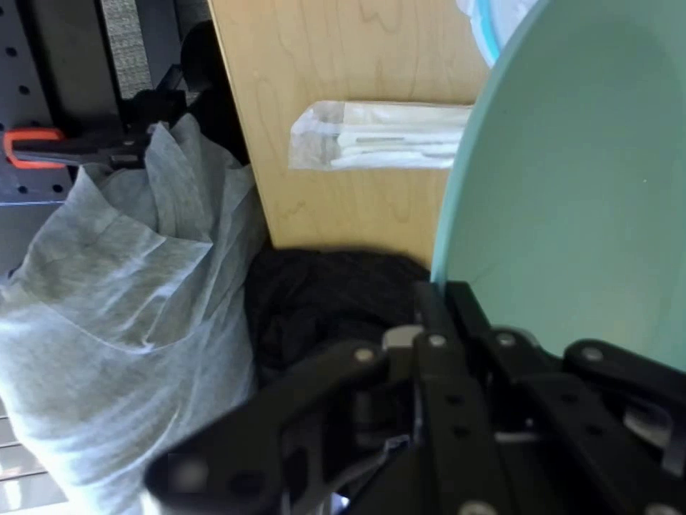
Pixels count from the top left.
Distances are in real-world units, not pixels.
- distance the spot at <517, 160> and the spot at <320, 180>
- About 24.4 centimeters
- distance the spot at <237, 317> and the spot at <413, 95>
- About 21.9 centimeters
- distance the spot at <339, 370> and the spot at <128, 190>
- About 27.0 centimeters
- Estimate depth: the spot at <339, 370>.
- About 11.3 centimeters
